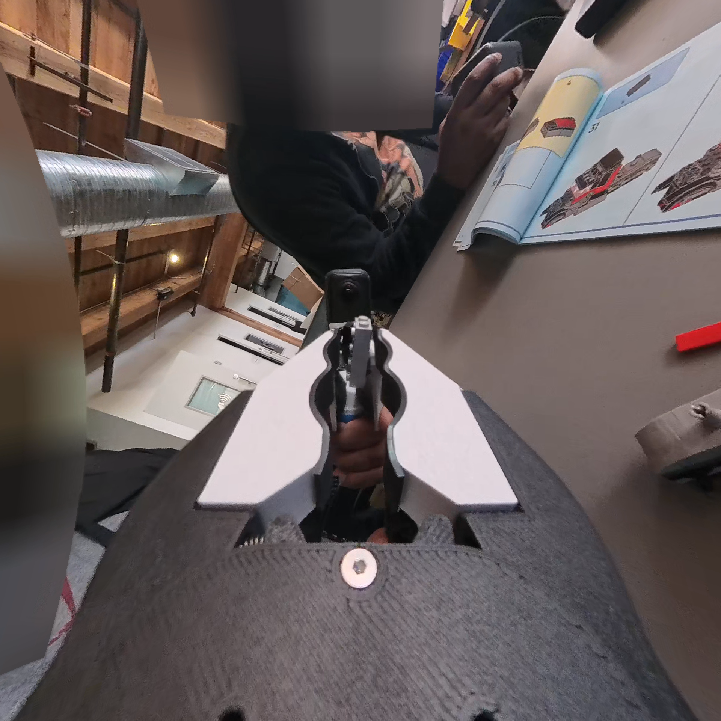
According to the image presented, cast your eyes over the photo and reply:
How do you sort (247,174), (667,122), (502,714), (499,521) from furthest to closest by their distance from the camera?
1. (247,174)
2. (667,122)
3. (499,521)
4. (502,714)

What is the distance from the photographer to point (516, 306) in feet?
0.803

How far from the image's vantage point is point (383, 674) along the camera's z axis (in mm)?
40

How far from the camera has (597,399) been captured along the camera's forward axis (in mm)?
154

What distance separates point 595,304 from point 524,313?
0.186 ft

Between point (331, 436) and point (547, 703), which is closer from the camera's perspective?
point (547, 703)

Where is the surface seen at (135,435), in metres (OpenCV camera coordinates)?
(-2.726, 0.903, 3.663)

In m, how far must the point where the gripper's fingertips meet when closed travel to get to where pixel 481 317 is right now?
0.179

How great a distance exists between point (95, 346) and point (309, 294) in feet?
11.290

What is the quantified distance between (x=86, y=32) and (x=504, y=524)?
331.5 cm

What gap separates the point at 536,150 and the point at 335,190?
1.110ft

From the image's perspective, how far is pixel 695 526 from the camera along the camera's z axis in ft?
0.344

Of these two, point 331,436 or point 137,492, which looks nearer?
point 331,436

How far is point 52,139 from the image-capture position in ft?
8.155

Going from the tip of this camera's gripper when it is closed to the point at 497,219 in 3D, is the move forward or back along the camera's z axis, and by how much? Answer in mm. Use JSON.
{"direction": "forward", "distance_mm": 111}

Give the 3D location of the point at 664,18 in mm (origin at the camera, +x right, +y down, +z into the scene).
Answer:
(217, -245, 217)

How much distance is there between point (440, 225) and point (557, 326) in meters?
0.363

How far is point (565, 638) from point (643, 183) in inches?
9.41

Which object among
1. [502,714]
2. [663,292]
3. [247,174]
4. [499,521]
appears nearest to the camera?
[502,714]

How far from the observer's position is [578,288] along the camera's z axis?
7.60 inches

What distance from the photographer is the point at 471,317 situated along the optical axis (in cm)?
30.8

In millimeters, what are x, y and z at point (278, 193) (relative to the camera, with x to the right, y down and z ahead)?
(-136, -275, 499)

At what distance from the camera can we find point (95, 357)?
4.025 metres

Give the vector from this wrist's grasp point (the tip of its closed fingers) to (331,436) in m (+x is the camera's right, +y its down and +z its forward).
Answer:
(-0.022, 0.074, 0.085)

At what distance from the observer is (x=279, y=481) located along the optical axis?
0.221 ft

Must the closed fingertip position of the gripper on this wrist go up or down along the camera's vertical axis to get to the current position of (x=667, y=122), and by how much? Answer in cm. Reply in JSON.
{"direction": "up", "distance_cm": 12.6}

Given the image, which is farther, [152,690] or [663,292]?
[663,292]
